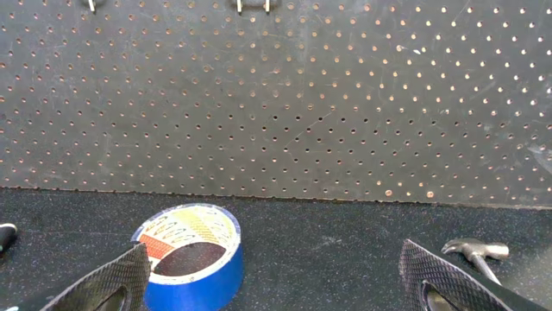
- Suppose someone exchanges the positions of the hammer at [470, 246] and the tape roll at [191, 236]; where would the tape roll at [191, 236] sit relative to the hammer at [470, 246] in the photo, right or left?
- Right
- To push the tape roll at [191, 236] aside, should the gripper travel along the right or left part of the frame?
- Left
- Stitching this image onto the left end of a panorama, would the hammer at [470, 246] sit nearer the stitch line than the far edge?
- Yes
